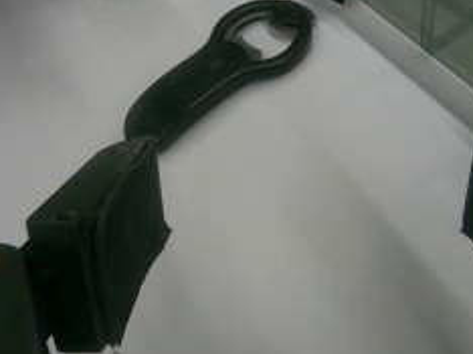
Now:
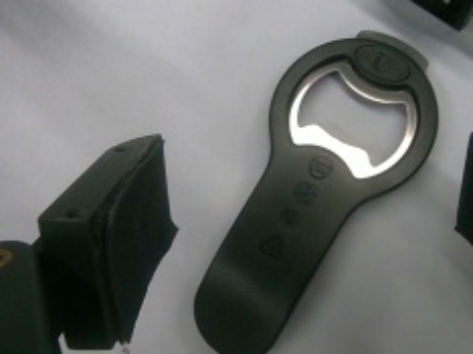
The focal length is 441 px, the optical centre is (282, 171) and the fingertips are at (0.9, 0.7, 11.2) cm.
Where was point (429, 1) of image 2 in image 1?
out of view
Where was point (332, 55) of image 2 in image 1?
[263, 6]
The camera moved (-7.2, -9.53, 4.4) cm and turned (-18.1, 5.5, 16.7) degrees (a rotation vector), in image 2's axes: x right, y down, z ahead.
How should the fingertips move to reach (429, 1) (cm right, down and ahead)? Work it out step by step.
Match in image 1: out of view, so can't triangulate
Depth by eye ≈ 11.6 cm
Right of the camera = (x - centre x) × depth / focal length = (429 - 282) × 11.6 / 441 = 3.9 cm
Down from the camera = (y - centre y) × depth / focal length = (1 - 171) × 11.6 / 441 = -4.5 cm
From the fingertips = (right, down, depth) - fingertips = (3.9, -4.5, 11.6) - (0.9, 0.7, 11.2) = (3.0, -5.2, 0.4) cm
If I closed now, would that point be between the fingertips? no
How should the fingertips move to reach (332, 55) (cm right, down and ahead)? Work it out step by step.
Match in image 1: (263, 6)
Lens distortion: small
Corrected for the turn = (263, 6) rotated by (18.1, -5.5, -16.7) degrees = (133, -160)
Parallax in y = -160 - 55 = -215 px
Pixels from centre = -160 - 171 = -331 px
Depth = (focal length × move down - pixels from centre × move ahead) / parallax = (441 × (-9.53) - (-331) × 4.4) / (-215) = (-4202.73 - (-1456.4)) / (-215) = -2746.33 / (-215) = 12.8 cm
Right of the camera = (x - centre x) × depth / focal length = (332 - 282) × 12.8 / 441 = 1.5 cm
Down from the camera = (y - centre y) × depth / focal length = (55 - 171) × 12.8 / 441 = -3.4 cm
From the fingertips = (right, down, depth) - fingertips = (1.5, -3.4, 12.8) - (0.9, 0.7, 11.2) = (0.6, -4.1, 1.6) cm
If I closed now, would that point be between the fingertips? no
